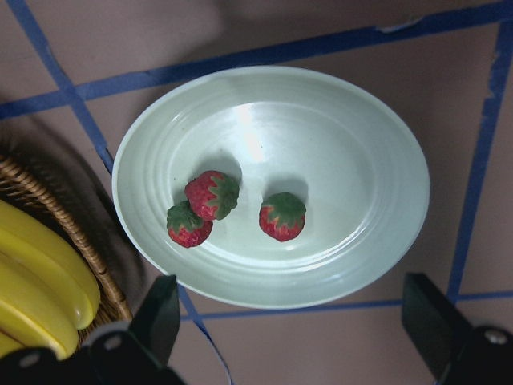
[request] Does the strawberry at 212,192 lie on the left-hand or right-hand side of the gripper? Reply in plain English.
[reply] Easy: left.
[request] So if I just push forward from here, do I pass within 3 centimetres of the plate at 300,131? Reply YES or NO.
[reply] NO.
[request] vertical gripper-frame offset to the strawberry at 212,192? Reply in plain English.
[reply] Just 2.4 centimetres up.
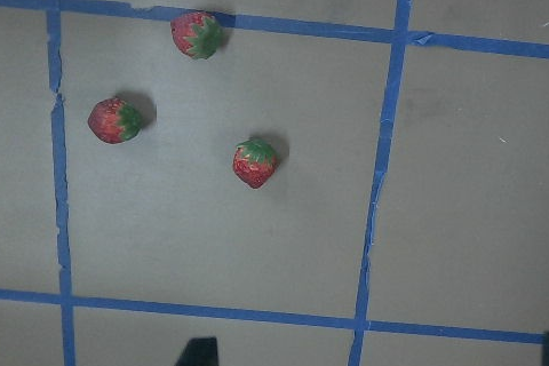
[request] Does the strawberry at 196,31 lie on the left-hand or right-hand side of the gripper? Reply in plain English.
[reply] Easy: left.
[request] vertical gripper-frame offset to the strawberry at 196,31? Reply in plain English.
[reply] Just 11.9 centimetres up.
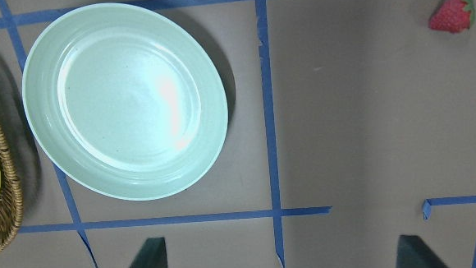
[request] Does the plate at 125,103 lie on the left-hand or right-hand side of the gripper? Reply in plain English.
[reply] Easy: left.
[request] vertical gripper-frame offset to the strawberry? Reply in plain English.
[reply] Just 11.5 centimetres up.
